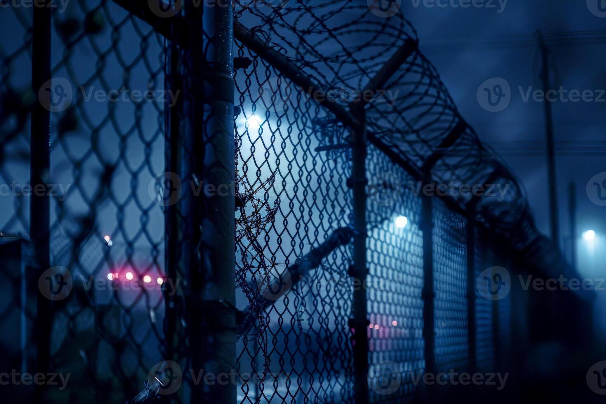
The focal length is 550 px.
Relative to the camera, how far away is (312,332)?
95.3 inches

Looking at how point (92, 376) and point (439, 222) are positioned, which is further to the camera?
point (439, 222)

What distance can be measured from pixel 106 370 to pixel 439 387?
3.59m

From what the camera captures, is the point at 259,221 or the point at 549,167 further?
the point at 549,167

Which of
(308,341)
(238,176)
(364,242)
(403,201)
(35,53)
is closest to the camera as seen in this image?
(35,53)

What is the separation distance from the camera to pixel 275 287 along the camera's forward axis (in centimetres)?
201

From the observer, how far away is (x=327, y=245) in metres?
2.47

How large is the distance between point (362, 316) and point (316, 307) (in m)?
0.38

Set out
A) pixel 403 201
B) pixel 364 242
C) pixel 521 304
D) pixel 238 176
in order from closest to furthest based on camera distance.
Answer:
pixel 238 176, pixel 364 242, pixel 403 201, pixel 521 304

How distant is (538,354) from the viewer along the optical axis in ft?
38.4

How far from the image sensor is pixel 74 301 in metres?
1.06

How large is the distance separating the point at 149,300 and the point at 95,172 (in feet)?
1.03

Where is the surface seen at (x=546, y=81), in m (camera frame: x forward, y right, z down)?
(12.56, 5.62, -2.78)

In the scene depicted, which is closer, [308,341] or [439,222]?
[308,341]

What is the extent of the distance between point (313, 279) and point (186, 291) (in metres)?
1.08

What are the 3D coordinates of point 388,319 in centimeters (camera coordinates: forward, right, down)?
(342, 53, 74)

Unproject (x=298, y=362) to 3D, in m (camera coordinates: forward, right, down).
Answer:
(3.07, -0.03, 0.90)

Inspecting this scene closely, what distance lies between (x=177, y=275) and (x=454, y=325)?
444 centimetres

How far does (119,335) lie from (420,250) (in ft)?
10.3

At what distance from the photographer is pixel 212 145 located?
1448 mm

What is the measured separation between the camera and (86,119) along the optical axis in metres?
1.08

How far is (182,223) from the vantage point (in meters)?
1.39

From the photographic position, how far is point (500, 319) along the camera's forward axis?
26.7 ft
